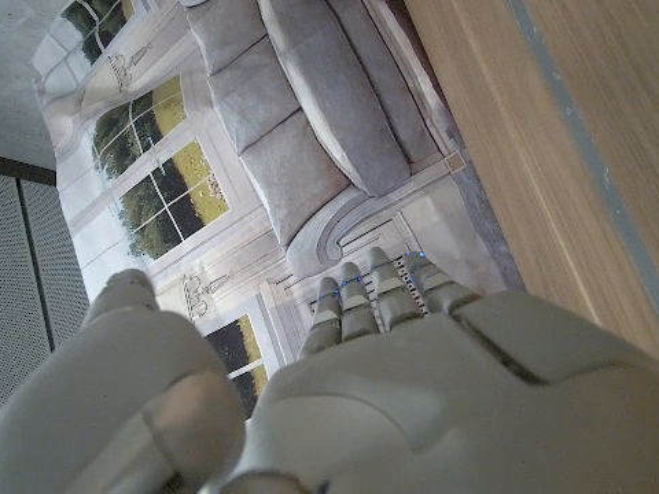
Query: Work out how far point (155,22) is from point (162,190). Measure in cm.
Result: ~37.7 cm
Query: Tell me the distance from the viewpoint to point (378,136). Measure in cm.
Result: ~52.5 cm
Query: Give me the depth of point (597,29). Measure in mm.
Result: ~185 mm
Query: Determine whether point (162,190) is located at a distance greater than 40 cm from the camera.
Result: Yes
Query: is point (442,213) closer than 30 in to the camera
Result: Yes
